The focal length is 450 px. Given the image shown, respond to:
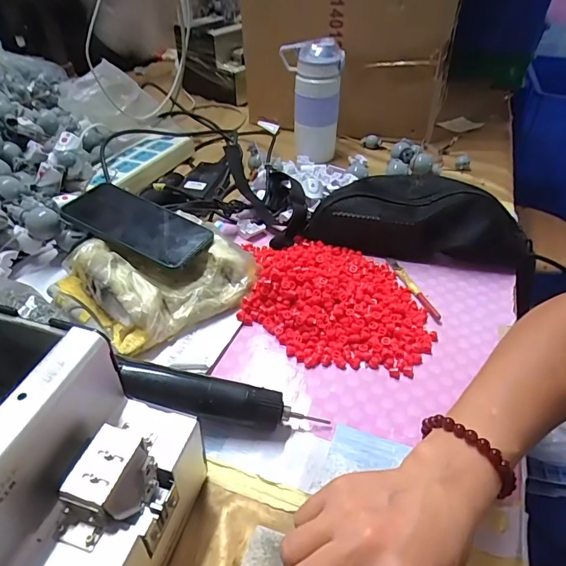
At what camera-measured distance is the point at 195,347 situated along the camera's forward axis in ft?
1.47

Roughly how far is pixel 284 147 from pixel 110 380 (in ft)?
2.50

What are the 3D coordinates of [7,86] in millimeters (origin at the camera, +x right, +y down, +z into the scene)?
(-652, -466, 1059)

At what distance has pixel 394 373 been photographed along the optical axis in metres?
0.43

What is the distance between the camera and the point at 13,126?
0.69 m

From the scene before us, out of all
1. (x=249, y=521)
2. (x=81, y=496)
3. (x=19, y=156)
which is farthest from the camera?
(x=19, y=156)

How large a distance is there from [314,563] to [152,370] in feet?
0.68

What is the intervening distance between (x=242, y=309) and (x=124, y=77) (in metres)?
0.67

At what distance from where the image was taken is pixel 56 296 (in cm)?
48.6

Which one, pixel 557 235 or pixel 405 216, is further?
pixel 557 235

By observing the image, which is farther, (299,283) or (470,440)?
(299,283)

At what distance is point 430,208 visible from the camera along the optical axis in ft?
1.88

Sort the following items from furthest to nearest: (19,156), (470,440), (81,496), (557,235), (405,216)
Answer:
(557,235), (19,156), (405,216), (470,440), (81,496)

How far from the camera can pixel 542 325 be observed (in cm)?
33.8

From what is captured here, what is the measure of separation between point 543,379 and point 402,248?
296 mm

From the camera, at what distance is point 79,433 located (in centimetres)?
29.6

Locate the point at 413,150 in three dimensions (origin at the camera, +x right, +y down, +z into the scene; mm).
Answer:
(245, -250, 840)

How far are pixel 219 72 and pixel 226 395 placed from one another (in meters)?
1.10

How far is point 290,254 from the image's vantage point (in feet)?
1.81

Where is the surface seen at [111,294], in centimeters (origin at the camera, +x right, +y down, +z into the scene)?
(-17.3, 1.1, 45.0)

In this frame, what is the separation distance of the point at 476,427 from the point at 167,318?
299 mm

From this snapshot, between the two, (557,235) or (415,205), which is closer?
(415,205)

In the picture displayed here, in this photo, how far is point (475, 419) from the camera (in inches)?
11.14
